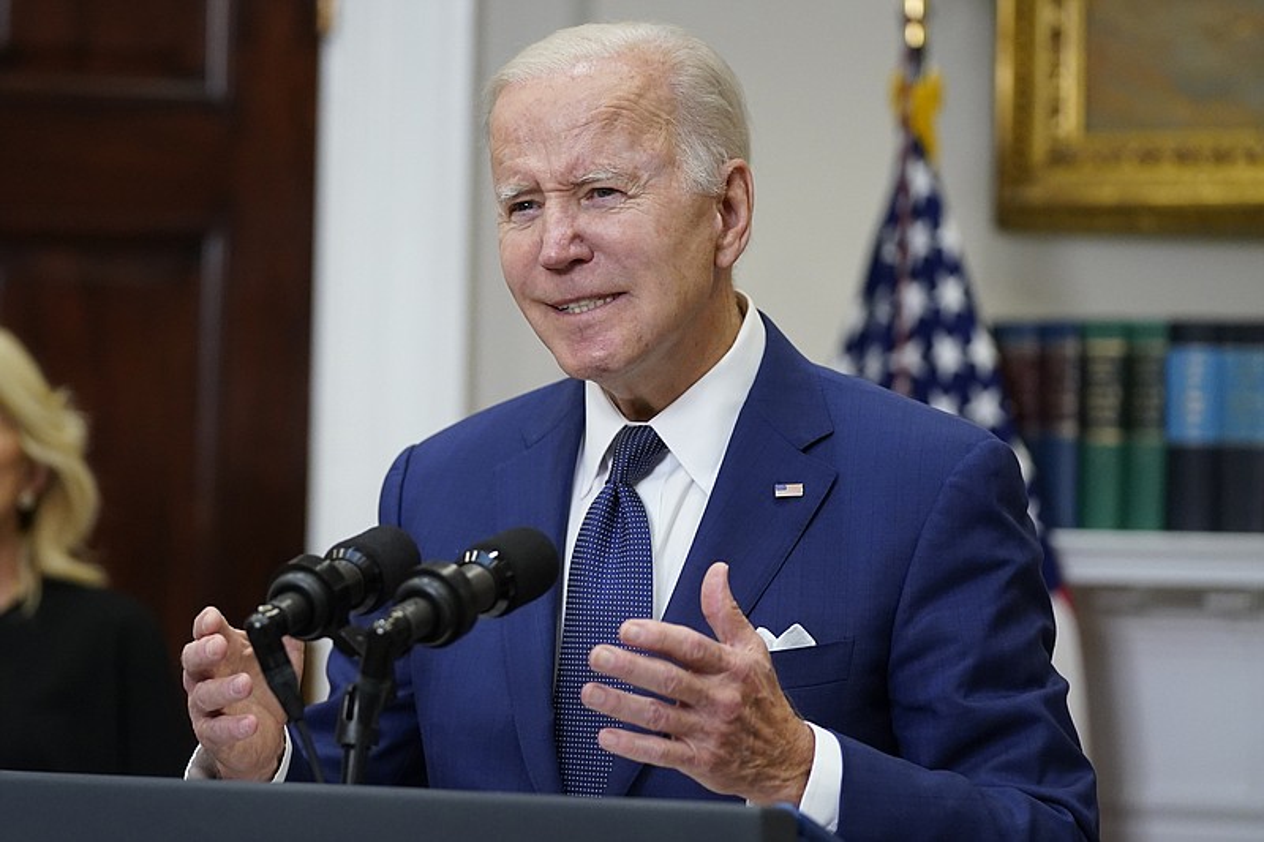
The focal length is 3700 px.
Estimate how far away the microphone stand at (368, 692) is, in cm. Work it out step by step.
Edges: (378, 620), (358, 784)
Actual span across the view ≈ 12.9 cm
Span in pixels = sqrt((378 - 358)^2 + (784 - 620)^2) = 165 px
Depth = focal length * actual span / span in pixels = 3700 * 12.9 / 165 = 289.3 cm
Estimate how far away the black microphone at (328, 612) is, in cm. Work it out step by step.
Edges: (402, 530), (264, 679)
Actual span across the view ≈ 16.5 cm
Span in pixels = sqrt((402 - 264)^2 + (679 - 530)^2) = 203 px
Depth = focal length * actual span / span in pixels = 3700 * 16.5 / 203 = 300.7 cm
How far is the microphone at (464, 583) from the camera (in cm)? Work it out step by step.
Edges: (373, 635), (554, 545)
Actual span across the view ≈ 16.1 cm
Span in pixels = sqrt((554 - 373)^2 + (635 - 545)^2) = 202 px
Depth = focal length * actual span / span in pixels = 3700 * 16.1 / 202 = 294.9 cm
